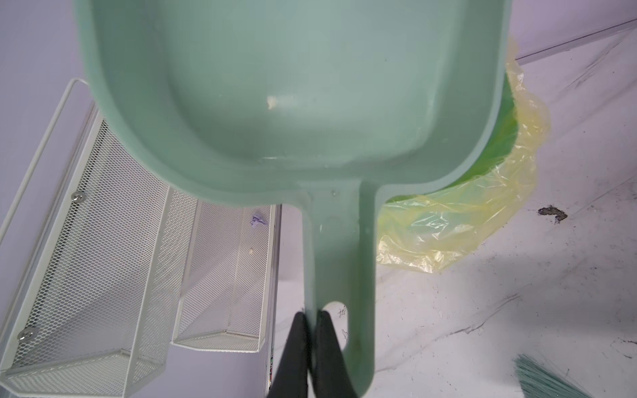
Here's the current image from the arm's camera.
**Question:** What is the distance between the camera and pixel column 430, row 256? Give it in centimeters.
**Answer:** 25.3

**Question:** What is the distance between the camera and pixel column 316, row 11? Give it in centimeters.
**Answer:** 9.5

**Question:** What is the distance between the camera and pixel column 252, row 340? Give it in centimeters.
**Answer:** 37.0

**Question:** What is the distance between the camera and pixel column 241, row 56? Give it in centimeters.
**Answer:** 9.0

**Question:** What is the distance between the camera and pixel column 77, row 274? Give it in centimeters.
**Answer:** 26.3

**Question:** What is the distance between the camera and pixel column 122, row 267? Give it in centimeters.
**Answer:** 30.0

